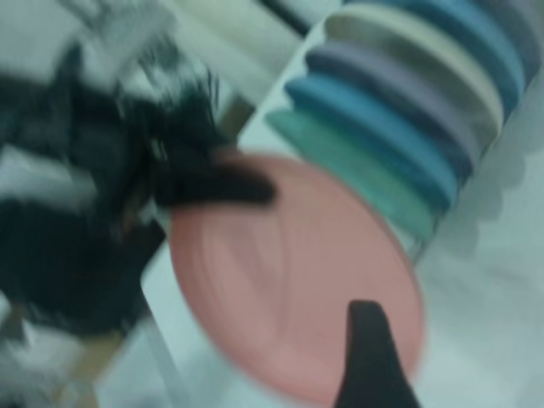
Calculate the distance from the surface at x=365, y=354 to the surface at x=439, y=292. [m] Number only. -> 0.415
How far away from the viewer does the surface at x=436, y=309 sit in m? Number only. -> 0.479
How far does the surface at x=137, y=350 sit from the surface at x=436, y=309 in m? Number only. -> 0.548
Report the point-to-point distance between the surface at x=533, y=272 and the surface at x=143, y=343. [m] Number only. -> 0.620
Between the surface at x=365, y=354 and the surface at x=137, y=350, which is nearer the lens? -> surface at x=365, y=354
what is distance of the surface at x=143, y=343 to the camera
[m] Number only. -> 0.852
